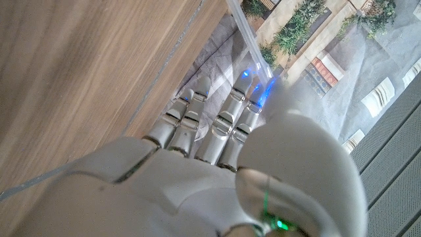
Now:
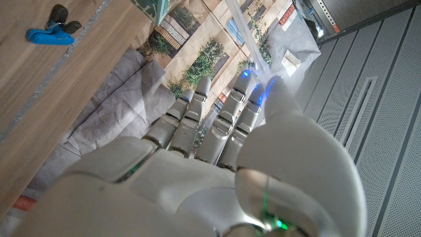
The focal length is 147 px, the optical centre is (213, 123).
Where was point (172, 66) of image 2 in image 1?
[264, 29]
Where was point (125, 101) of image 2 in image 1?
[218, 65]
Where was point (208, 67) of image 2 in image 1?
[302, 28]
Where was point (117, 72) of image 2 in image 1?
[213, 38]
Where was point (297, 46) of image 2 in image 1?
out of view
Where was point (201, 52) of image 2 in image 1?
[296, 11]
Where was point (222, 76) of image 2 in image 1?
[318, 37]
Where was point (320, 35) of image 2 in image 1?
out of view
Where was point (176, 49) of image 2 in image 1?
[270, 10]
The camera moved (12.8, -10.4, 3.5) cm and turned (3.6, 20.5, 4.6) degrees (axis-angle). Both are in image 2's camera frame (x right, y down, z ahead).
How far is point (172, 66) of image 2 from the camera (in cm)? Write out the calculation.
In image 1: (264, 29)
Lens distortion: small, but non-square pixels can throw off triangulation
Depth by eye ≈ 62.9 cm
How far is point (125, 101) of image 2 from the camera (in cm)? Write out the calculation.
In image 1: (218, 65)
Lens distortion: small, but non-square pixels can throw off triangulation
Depth by eye ≈ 59.9 cm
